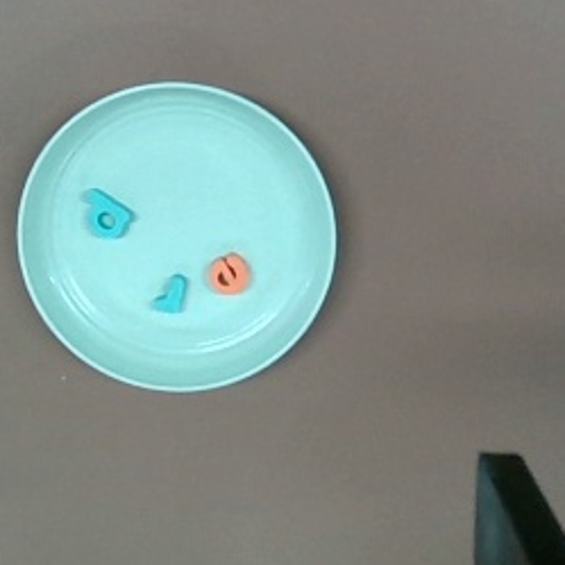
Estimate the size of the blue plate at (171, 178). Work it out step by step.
Actual size ~ 19.9 cm
Edges: (19, 238), (334, 238)
Size in pixels = 334 - 19 = 315 px
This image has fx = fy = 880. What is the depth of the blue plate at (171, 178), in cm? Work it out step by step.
Distance from the camera = focal length * actual size / size in pixels = 880 * 19.9 / 315 = 55.6 cm
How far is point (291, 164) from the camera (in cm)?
55.1
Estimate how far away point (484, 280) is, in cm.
57.2
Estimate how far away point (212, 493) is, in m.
0.60
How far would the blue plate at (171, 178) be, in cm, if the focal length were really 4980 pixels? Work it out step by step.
Distance from the camera = focal length * actual size / size in pixels = 4980 * 19.9 / 315 = 314.6 cm
